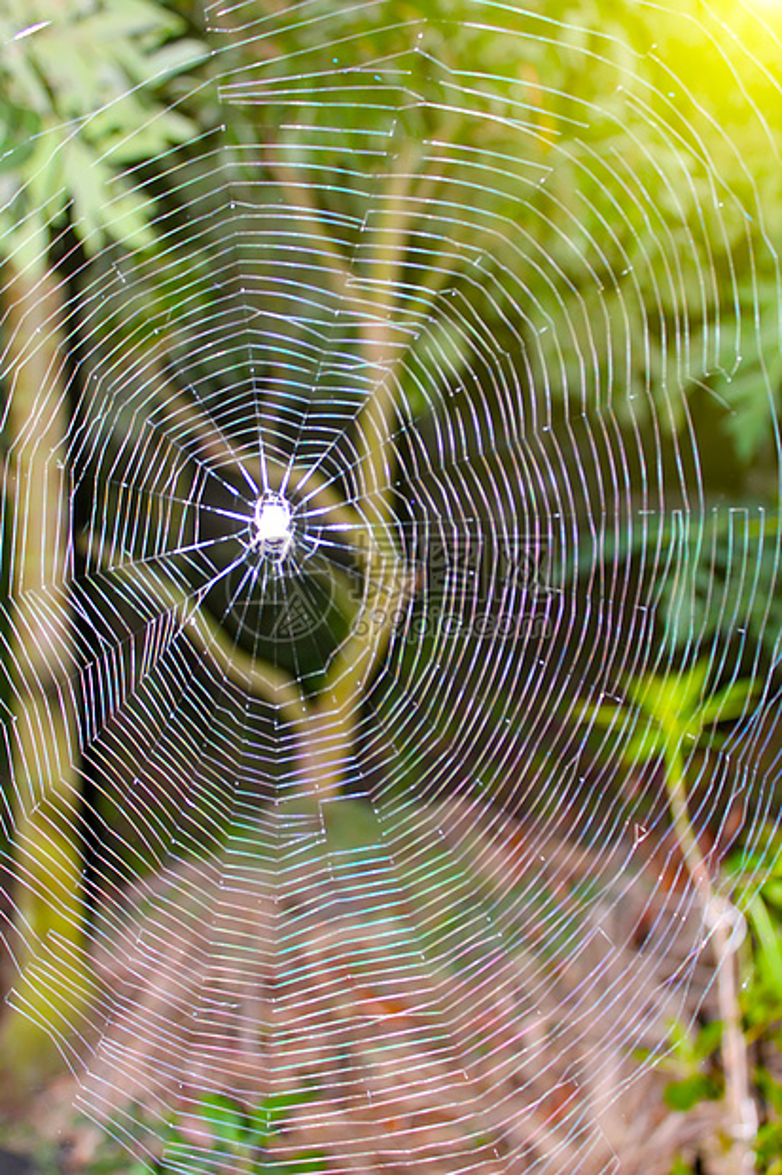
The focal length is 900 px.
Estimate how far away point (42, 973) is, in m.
0.48
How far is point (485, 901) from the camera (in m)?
0.52
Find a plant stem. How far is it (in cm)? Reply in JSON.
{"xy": [726, 969], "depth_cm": 39.6}
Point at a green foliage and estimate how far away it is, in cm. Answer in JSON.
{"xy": [669, 713], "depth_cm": 42.8}
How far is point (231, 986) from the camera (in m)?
0.48
